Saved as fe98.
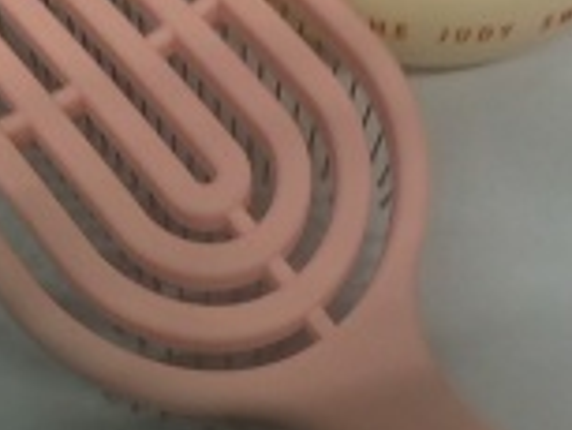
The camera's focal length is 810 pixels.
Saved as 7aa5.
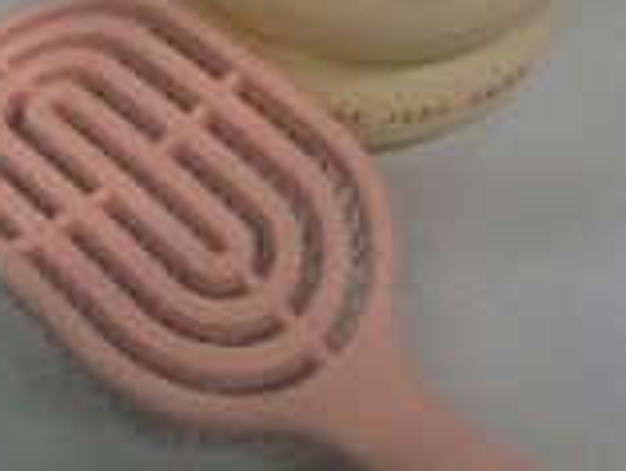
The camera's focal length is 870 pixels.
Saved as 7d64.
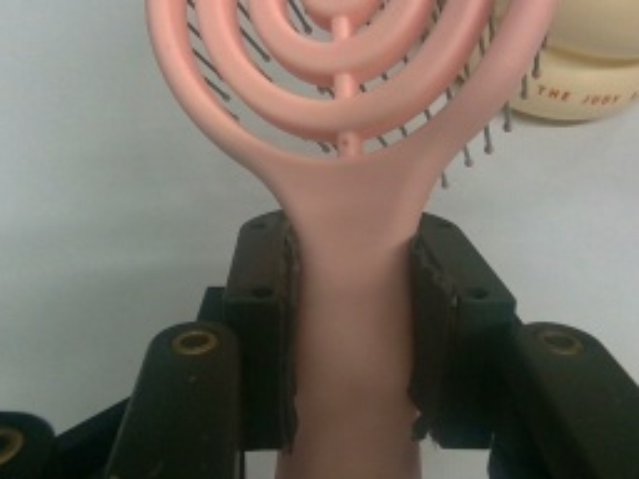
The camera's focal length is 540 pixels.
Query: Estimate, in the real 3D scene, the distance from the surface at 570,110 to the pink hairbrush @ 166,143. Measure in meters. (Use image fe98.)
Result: 0.087 m
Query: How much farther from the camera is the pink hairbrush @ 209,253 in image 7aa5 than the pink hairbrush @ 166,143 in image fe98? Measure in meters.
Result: 0.036 m
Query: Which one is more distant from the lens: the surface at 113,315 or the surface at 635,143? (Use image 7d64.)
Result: The surface at 635,143
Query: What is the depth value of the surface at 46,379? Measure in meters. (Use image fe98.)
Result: 0.145 m
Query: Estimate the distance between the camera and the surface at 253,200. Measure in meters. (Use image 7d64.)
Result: 0.183 m
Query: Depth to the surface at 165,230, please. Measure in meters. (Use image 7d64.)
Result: 0.173 m
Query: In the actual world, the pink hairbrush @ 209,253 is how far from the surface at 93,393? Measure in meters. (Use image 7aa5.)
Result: 0.045 m
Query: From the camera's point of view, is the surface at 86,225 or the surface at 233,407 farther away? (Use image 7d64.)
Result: The surface at 86,225
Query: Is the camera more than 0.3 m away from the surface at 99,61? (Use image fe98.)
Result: No
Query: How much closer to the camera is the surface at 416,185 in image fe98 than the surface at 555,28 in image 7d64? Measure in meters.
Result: 0.047 m
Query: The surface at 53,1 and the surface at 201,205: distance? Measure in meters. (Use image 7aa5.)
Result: 0.067 m
